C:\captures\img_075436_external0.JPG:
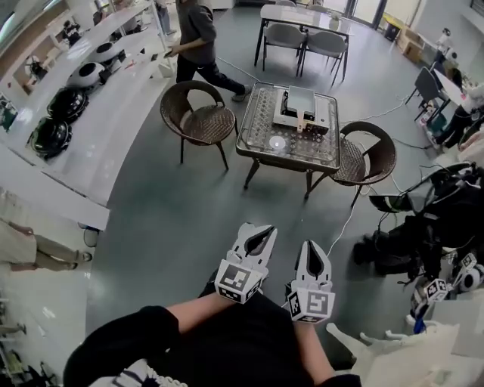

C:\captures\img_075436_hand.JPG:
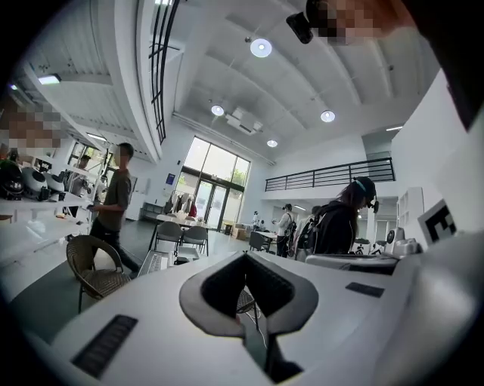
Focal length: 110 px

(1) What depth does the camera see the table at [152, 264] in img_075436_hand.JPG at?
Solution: 0.65 meters
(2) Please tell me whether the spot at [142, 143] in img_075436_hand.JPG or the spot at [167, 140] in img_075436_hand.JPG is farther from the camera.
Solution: The spot at [167, 140] in img_075436_hand.JPG
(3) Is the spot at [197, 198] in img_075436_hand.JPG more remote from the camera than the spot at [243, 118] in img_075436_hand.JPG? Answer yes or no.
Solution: Yes
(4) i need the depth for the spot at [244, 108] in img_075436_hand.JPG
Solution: 4.41 meters
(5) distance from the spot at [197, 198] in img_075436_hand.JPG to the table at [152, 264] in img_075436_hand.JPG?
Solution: 4.63 meters
